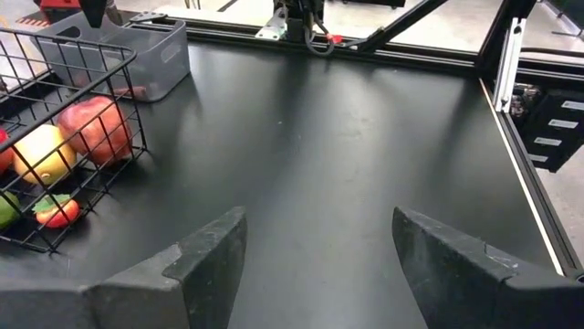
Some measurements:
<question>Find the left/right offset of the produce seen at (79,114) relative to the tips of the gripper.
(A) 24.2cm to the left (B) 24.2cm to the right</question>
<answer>A</answer>
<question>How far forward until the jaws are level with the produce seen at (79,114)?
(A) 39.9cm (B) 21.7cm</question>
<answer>B</answer>
